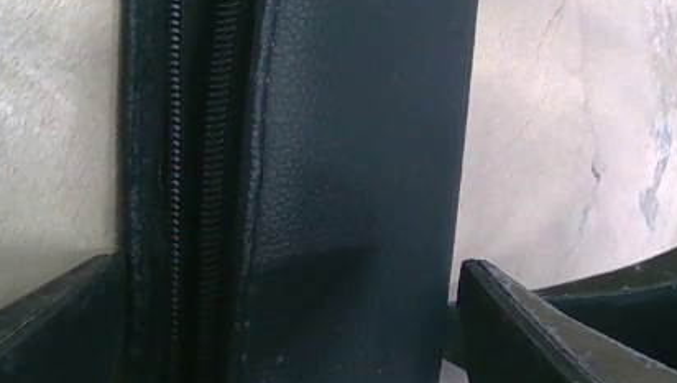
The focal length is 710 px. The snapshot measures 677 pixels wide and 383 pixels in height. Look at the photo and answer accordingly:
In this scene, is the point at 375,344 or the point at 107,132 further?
the point at 375,344

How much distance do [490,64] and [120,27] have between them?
0.146m

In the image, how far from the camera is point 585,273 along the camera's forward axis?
33.4 cm

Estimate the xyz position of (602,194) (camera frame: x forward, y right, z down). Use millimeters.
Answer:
(338, 125, 1)

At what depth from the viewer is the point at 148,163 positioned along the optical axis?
0.150 metres

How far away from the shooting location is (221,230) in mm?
149

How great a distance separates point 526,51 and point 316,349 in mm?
161

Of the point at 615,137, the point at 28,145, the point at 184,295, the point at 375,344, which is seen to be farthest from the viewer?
the point at 615,137

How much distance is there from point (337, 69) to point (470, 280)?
5.5cm

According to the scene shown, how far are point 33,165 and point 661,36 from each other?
0.336 metres

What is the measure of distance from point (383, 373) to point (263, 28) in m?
0.092

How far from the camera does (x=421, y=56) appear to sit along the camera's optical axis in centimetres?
18.3

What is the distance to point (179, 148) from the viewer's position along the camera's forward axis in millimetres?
151

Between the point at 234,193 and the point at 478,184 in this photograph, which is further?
the point at 478,184

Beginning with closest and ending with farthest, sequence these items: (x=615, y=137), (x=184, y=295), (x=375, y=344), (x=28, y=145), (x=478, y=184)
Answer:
(x=28, y=145) → (x=184, y=295) → (x=375, y=344) → (x=478, y=184) → (x=615, y=137)

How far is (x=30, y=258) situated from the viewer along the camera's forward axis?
0.138 metres

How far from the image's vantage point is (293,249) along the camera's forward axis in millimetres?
151

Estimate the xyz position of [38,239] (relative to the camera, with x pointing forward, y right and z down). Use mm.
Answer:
(138, -59, 9)

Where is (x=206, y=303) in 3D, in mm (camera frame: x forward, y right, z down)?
(151, -28, 24)

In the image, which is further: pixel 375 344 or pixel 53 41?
pixel 375 344

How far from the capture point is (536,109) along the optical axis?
0.920ft

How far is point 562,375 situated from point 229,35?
0.097 metres

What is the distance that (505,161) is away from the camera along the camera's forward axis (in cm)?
26.6
